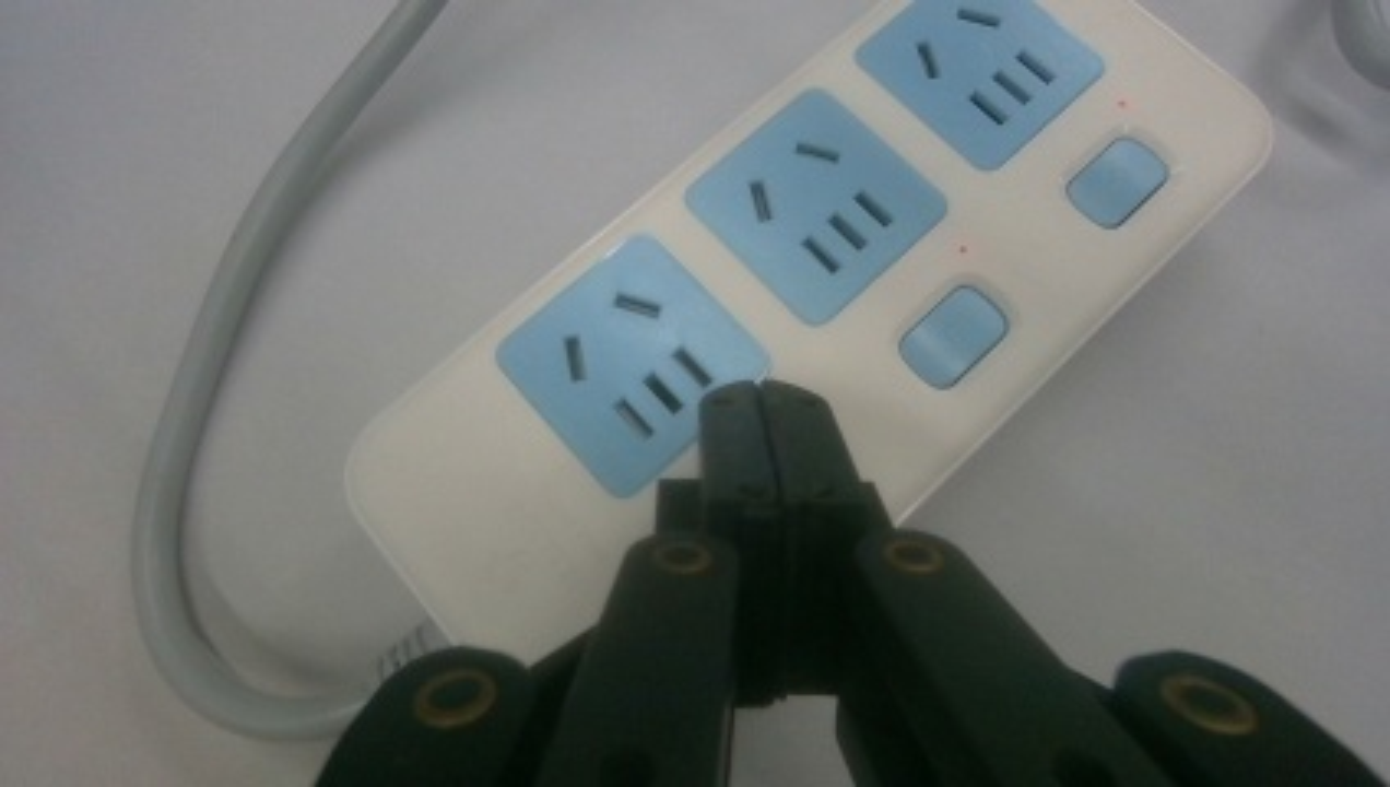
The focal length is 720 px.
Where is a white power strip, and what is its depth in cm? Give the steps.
Position in the image: (909, 231)
Opposite edges: (687, 165), (943, 481)
Size in the image = √((943 − 687)² + (481 − 165)²) = 407 px
Actual size ≈ 7.0 cm
Depth = focal length × actual size ÷ size in the image = 720 × 7.0 ÷ 407 = 12.4 cm
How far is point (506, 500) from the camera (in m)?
0.113
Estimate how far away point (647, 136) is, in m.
0.163
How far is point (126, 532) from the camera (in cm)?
14.4
